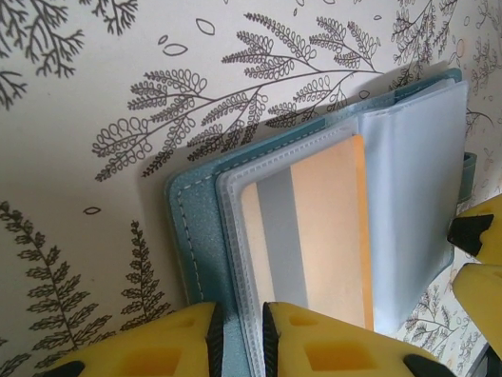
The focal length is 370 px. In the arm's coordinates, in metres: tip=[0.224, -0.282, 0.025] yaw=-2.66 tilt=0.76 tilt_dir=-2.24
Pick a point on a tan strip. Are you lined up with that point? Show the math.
Tan strip: at (249, 198)
Going straight down, the gripper lands at: (238, 315)
Offset right in the picture ≈ 0.002 m
Offset up in the picture ≈ 0.030 m
Picture right, in the arm's axes = (cos(yaw), sin(yaw)) = (cos(-2.66), sin(-2.66)) = (-0.886, -0.463)
Picture up, in the arm's axes = (-sin(yaw), cos(yaw)) = (0.463, -0.886)
Move = offset right * picture right + offset up * picture up = 0.002 * (-0.886, -0.463) + 0.030 * (0.463, -0.886) = (0.012, -0.028) m
Target = tip + move = (0.224, -0.282) + (0.012, -0.028) = (0.236, -0.310) m
Length of the move = sqrt(0.012^2 + (-0.028)^2) = 0.030 m
Lined up (within 0.02 m)? 0.030 >= 0.02, so no
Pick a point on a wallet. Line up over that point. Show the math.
Wallet: at (342, 201)
Going straight down, the gripper lands at: (238, 315)
Offset right in the picture ≈ 0.042 m
Offset up in the picture ≈ 0.023 m
Picture right, in the arm's axes = (cos(yaw), sin(yaw)) = (cos(-2.66), sin(-2.66)) = (-0.886, -0.463)
Picture up, in the arm's axes = (-sin(yaw), cos(yaw)) = (0.463, -0.886)
Move = offset right * picture right + offset up * picture up = 0.042 * (-0.886, -0.463) + 0.023 * (0.463, -0.886) = (-0.027, -0.040) m
Target = tip + move = (0.224, -0.282) + (-0.027, -0.040) = (0.197, -0.322) m
Length of the move = sqrt((-0.027)^2 + (-0.040)^2) = 0.048 m
Lined up before the move (within 0.02 m)? 0.048 >= 0.02, so no
